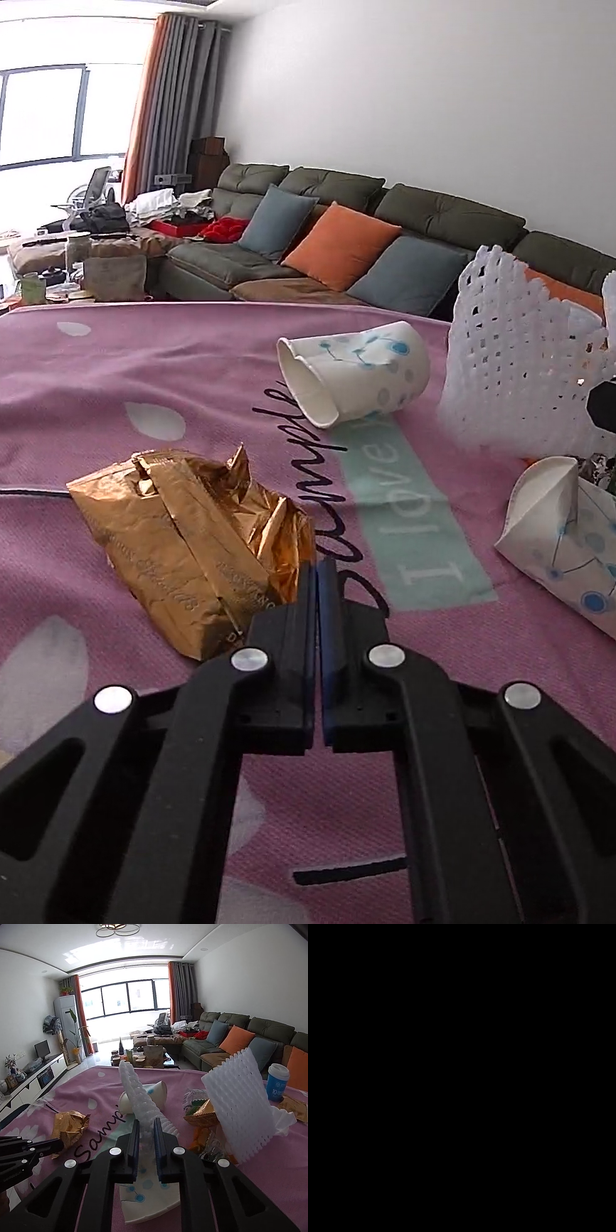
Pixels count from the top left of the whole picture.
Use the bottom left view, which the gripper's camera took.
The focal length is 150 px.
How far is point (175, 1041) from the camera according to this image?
7.997ft

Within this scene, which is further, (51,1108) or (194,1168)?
(51,1108)

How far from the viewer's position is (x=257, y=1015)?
148.5 cm

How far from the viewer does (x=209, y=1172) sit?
6.1 centimetres

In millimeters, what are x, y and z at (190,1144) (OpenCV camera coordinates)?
(53, 93, 184)

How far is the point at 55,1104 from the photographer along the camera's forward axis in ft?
0.960

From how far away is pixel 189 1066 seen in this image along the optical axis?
86.26 inches

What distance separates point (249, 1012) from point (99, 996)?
441.5 cm

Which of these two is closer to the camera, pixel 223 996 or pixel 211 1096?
pixel 211 1096

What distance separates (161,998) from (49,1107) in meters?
5.062

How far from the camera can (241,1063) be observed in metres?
0.128

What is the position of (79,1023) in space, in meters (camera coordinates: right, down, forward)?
(-1.857, -1.405, 3.156)

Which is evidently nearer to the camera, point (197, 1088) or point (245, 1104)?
point (245, 1104)

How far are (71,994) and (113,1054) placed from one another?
283.1 centimetres

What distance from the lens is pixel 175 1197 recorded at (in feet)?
0.325

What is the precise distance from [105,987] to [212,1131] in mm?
5277

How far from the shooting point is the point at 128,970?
3252 mm
